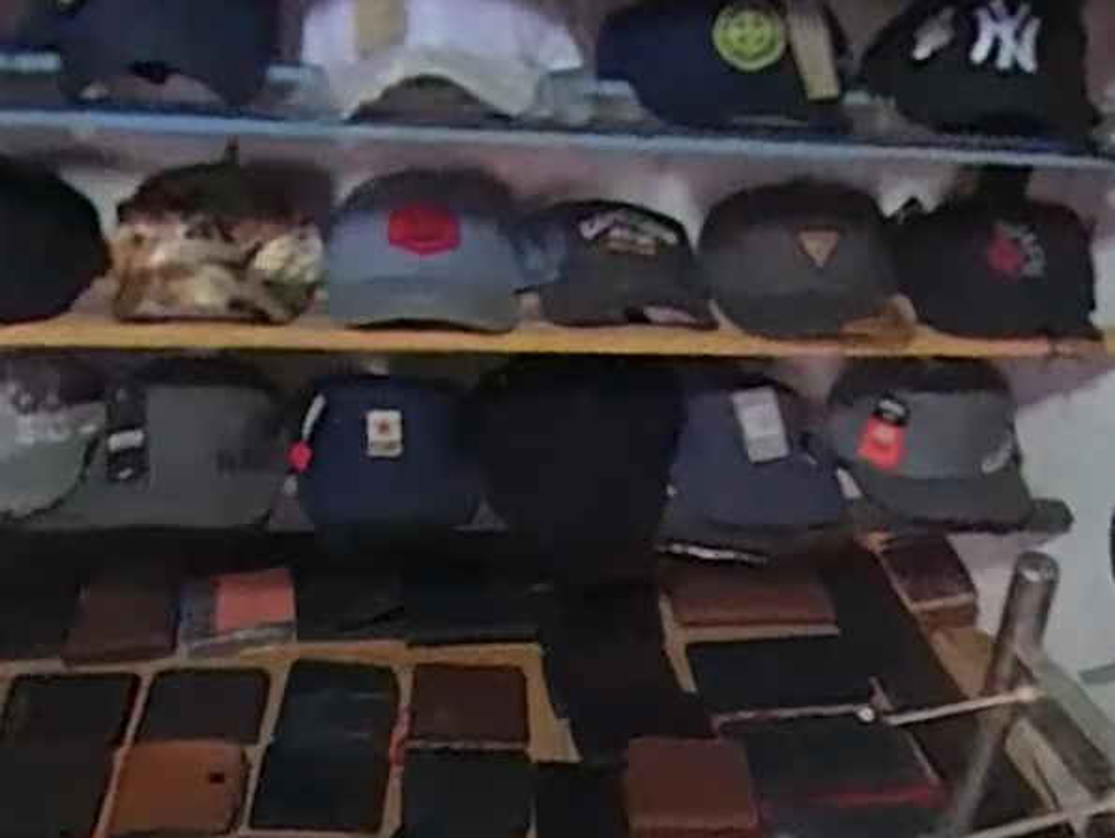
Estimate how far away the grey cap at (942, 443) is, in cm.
118.6
